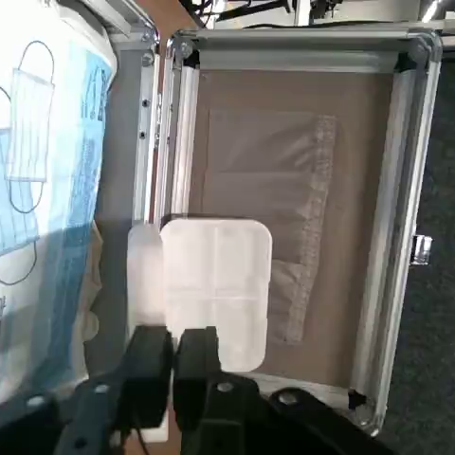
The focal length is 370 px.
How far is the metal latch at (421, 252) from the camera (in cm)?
21.7
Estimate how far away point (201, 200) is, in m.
0.270
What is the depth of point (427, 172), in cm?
64.9
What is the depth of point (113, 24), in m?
0.208
